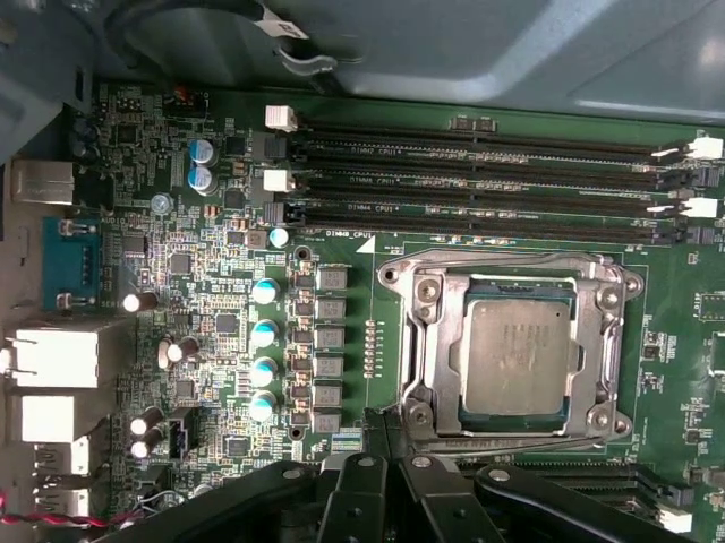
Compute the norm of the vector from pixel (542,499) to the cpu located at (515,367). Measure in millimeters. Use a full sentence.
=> Measured point to point, pixel (542,499) and the cpu located at (515,367) are 76 millimeters apart.
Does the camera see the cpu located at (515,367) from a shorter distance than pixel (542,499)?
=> no
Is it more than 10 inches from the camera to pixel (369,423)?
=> no
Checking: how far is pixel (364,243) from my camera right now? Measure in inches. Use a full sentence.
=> The camera is separated from pixel (364,243) by 6.5 inches.
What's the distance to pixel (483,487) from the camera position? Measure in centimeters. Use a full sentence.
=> The distance between the lens and pixel (483,487) is 9.8 centimeters.
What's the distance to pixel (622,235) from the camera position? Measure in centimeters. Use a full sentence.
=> Pixel (622,235) is at a depth of 17.1 centimeters.
